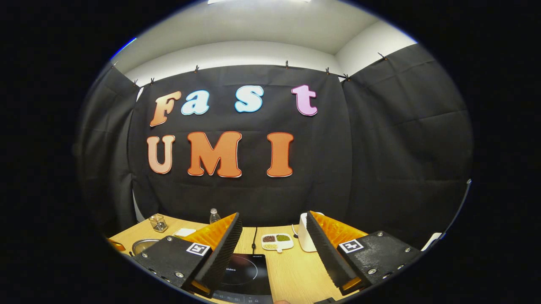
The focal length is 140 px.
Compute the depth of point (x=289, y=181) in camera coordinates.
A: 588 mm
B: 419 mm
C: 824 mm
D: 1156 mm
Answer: C
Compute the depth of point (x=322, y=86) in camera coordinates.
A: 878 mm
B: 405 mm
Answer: A
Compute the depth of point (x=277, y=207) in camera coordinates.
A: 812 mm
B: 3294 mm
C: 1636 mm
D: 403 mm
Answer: A
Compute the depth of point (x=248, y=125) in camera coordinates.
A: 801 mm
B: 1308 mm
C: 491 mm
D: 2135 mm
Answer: A
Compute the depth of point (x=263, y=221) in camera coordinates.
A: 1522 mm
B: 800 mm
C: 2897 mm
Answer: B
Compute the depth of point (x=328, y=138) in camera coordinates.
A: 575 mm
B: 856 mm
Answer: B
